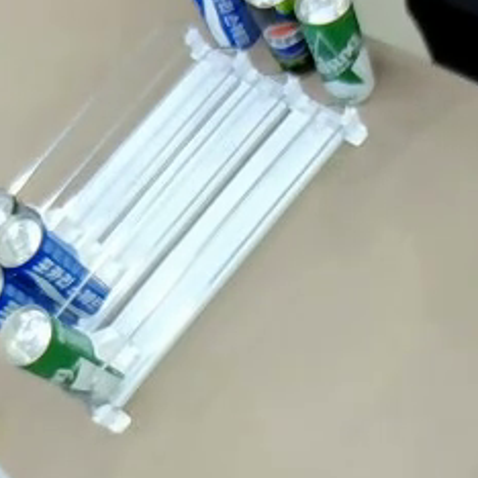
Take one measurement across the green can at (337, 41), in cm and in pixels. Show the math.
Physical size ~ 4.8 cm
Edge pixels: (311, 50), (360, 34)
Size in the image = sqrt((360 - 311)**2 + (50 - 34)**2) = 52 px
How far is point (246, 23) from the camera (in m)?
0.78
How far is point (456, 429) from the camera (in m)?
0.59
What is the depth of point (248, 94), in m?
0.77
